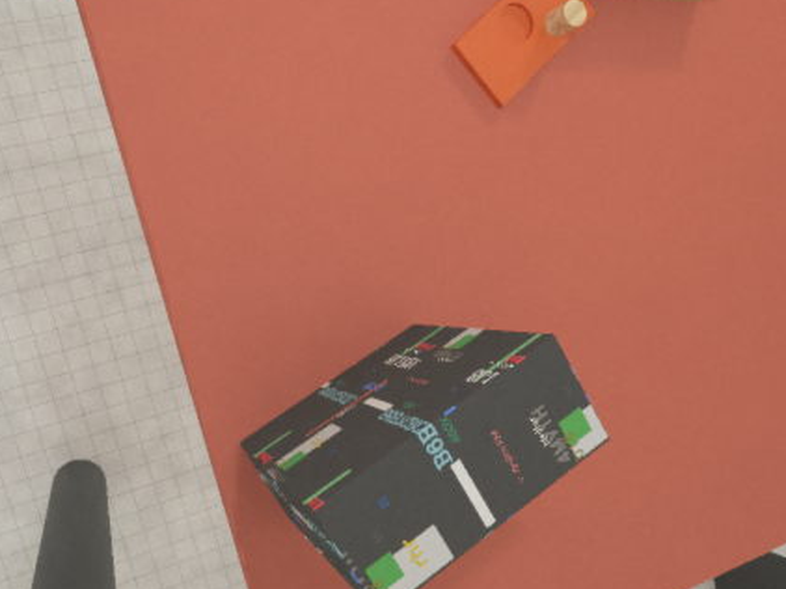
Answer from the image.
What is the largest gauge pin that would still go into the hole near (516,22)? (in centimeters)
3.0
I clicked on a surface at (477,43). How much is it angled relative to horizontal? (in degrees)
0
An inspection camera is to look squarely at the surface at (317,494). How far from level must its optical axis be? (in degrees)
1
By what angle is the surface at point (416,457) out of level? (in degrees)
0
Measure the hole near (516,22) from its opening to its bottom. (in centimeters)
0.6
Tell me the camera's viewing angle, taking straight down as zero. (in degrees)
21
